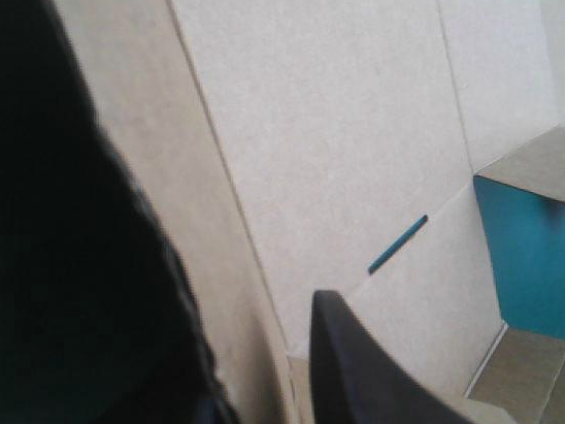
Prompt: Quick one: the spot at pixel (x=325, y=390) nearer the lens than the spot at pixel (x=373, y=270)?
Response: Yes.

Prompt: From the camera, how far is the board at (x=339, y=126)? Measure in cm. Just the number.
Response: 22.2

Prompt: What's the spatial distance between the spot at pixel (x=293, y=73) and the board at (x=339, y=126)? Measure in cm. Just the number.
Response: 3.6

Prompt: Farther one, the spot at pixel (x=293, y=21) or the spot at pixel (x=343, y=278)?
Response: spot at pixel (x=343, y=278)

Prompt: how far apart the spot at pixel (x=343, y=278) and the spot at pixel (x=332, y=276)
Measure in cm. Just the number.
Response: 0.8

